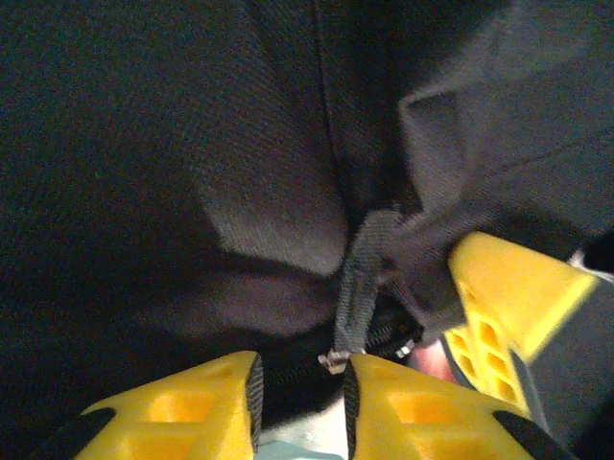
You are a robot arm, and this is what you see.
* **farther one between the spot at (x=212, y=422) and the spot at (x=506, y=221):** the spot at (x=506, y=221)
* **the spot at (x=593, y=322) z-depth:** 4.5 inches
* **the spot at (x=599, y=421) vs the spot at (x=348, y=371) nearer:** the spot at (x=348, y=371)
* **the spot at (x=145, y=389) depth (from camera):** 2.8 inches
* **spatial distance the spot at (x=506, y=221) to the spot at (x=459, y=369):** 2.6 inches
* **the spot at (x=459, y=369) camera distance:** 6.1 inches
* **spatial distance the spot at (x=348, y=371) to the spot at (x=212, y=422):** 1.5 inches
